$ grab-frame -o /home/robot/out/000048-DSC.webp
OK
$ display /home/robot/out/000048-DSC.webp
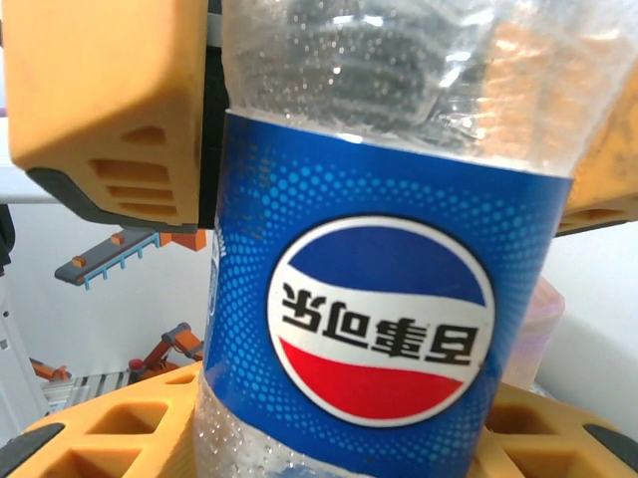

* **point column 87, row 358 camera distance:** 0.70 m.
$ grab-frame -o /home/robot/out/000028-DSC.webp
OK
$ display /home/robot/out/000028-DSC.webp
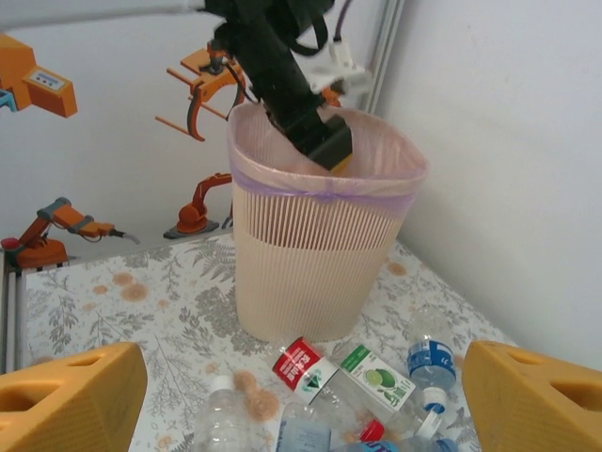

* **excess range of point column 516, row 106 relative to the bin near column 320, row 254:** 0.18 m.
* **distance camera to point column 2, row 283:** 0.58 m.
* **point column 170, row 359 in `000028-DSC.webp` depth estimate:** 0.52 m.
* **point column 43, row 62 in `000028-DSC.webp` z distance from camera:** 0.53 m.
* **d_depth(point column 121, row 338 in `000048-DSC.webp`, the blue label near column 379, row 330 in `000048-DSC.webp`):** 0.66 m.
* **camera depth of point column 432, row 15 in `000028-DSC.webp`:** 0.74 m.
